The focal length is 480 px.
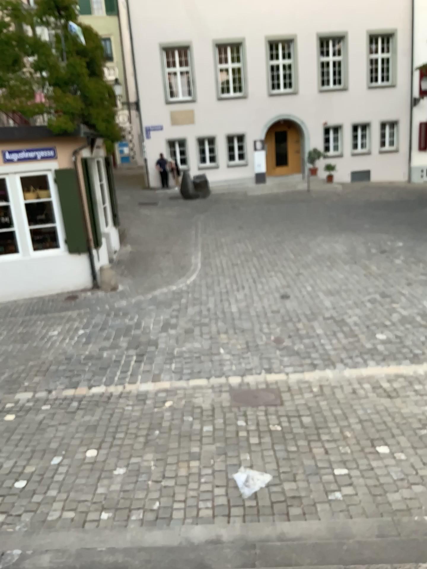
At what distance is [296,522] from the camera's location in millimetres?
3318

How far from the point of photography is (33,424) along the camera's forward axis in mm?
4898

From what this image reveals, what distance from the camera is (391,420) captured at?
4547 millimetres

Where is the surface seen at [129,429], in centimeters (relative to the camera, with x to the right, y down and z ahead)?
(-84, 144, 474)

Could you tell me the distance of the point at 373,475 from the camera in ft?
12.7

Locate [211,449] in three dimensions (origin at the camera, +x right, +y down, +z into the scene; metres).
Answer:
(-0.03, 1.51, 4.36)

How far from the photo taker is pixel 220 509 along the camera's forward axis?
11.8 ft

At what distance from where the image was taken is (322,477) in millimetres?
3895

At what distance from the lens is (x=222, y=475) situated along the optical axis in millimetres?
3977

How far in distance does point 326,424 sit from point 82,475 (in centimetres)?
227

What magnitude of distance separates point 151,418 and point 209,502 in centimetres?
138

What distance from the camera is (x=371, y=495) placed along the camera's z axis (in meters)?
3.65

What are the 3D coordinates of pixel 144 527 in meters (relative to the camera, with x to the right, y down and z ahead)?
(-0.49, 1.72, 3.38)

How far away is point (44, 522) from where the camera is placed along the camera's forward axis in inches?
138
